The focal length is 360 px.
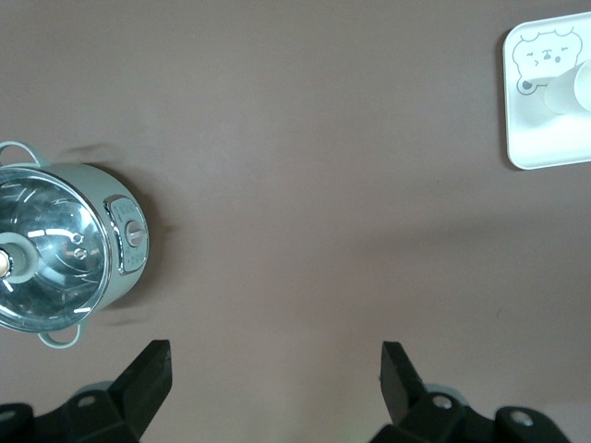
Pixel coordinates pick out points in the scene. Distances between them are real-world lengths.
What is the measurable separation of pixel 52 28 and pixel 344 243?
59.4 centimetres

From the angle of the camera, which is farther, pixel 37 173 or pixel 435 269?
pixel 435 269

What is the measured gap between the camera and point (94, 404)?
103mm

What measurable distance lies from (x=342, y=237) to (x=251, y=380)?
1.043ft

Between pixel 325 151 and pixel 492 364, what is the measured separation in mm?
482

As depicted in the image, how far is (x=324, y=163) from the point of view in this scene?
593 millimetres

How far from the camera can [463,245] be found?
0.605m

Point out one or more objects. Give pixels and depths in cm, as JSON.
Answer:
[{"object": "cup", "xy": [572, 90], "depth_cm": 49.6}]

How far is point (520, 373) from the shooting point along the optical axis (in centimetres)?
63.8

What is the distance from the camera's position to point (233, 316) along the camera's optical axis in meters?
0.644

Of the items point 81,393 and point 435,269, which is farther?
point 435,269

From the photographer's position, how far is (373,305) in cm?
63.0

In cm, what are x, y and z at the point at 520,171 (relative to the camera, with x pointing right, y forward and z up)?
(36.3, 58.1, 8.9)

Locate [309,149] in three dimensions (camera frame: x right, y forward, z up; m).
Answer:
(0.019, 0.590, 0.125)

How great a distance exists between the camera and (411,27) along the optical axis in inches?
21.75

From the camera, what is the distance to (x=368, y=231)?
608 millimetres

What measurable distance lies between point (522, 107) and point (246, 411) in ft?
2.345

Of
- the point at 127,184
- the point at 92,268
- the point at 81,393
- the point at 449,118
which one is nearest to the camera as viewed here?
the point at 81,393
